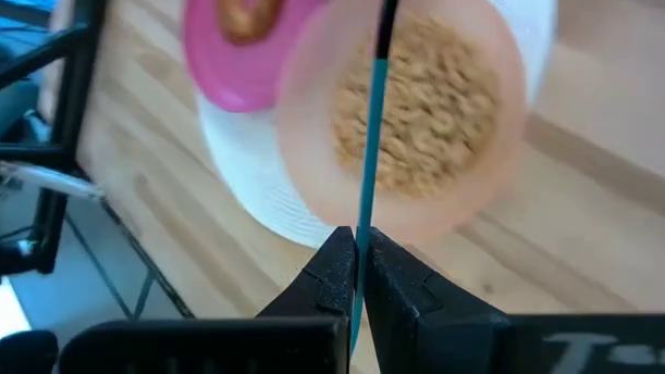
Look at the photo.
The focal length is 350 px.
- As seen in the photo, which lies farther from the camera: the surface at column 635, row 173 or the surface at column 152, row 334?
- The surface at column 635, row 173
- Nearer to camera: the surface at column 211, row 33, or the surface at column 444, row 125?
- The surface at column 444, row 125
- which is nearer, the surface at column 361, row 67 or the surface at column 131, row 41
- The surface at column 361, row 67
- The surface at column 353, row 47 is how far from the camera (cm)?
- 27.2 centimeters
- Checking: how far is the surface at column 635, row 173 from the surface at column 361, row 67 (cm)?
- 18.3 centimeters
